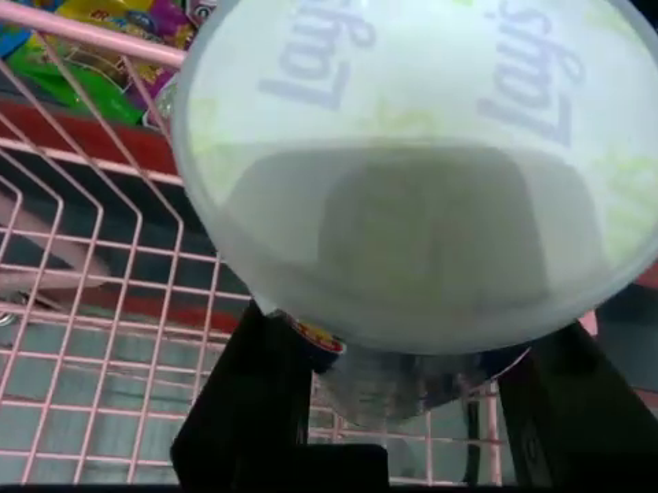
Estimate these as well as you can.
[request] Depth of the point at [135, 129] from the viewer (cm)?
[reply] 39.4 cm
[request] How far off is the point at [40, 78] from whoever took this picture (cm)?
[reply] 40.6 cm
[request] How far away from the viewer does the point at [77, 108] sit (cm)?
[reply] 39.8 cm
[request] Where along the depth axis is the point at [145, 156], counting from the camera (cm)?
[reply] 39.3 cm
